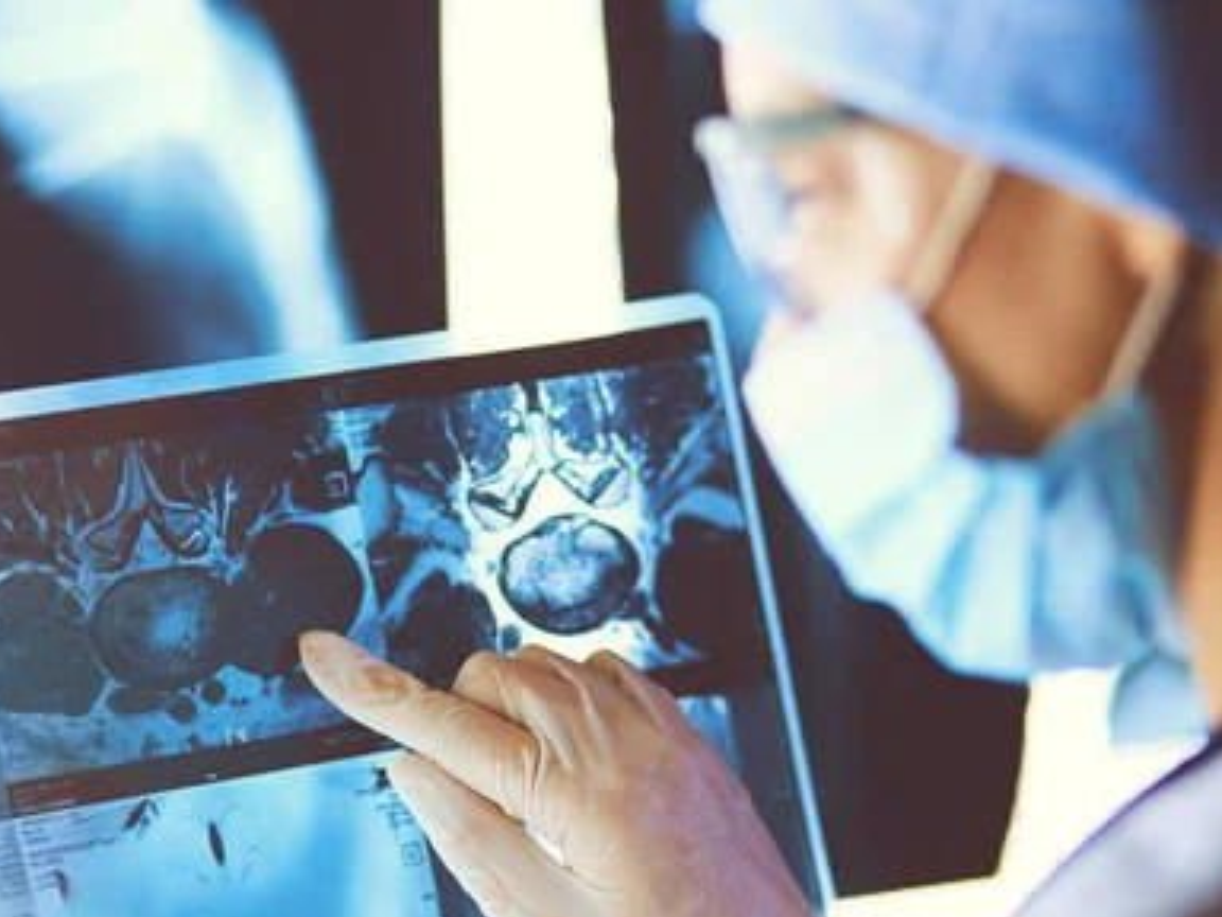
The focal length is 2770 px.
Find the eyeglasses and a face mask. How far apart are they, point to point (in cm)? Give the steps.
Eyeglasses: pixel (762, 183), depth ~ 74.4 cm
Face mask: pixel (981, 511), depth ~ 74.0 cm
Gap across the image ~ 10.6 cm
Depth gap = 74.4 - 74.0 = 0.4 cm
Distance = sqrt(gap across the image**2 + depth gap**2) = sqrt(10.6**2 + 0.4**2) = 10.6 cm
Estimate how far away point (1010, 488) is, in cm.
72.8
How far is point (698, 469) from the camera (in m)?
0.912
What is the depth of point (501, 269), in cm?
89.3
